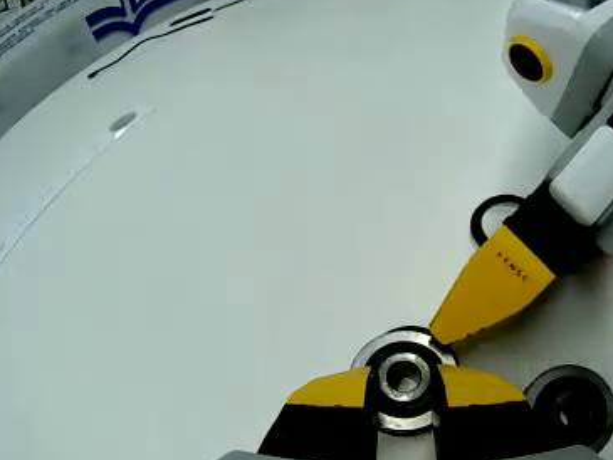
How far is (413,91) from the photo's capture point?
292 mm

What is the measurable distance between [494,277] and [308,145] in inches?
7.47

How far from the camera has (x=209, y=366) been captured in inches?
6.44

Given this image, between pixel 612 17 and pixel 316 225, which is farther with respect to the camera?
pixel 316 225

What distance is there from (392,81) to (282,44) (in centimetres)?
21.9

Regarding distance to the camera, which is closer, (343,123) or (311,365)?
(311,365)

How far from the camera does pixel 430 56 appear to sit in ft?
1.126

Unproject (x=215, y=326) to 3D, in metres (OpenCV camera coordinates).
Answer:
(-0.049, 0.050, 0.178)

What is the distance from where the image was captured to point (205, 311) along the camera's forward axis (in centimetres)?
18.6

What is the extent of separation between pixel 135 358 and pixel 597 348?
235mm

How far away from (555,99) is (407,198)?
10.4cm

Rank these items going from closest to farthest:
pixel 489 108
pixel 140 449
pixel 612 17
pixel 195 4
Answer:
pixel 612 17 → pixel 140 449 → pixel 489 108 → pixel 195 4

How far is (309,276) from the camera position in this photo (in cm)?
18.6

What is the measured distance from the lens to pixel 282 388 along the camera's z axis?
0.149 meters

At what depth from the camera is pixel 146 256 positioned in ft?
0.738

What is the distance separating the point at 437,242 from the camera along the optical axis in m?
0.180

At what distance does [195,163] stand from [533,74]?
0.828 feet

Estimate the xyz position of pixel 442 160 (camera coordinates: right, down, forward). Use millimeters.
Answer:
(90, -47, 223)

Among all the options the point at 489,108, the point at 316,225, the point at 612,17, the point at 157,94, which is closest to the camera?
the point at 612,17

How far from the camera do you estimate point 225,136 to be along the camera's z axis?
0.995 feet

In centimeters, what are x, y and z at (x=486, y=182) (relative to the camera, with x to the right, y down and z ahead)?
(11.1, -3.0, 20.0)

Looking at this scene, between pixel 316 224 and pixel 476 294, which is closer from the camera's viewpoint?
pixel 476 294

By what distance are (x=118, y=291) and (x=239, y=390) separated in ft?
0.372
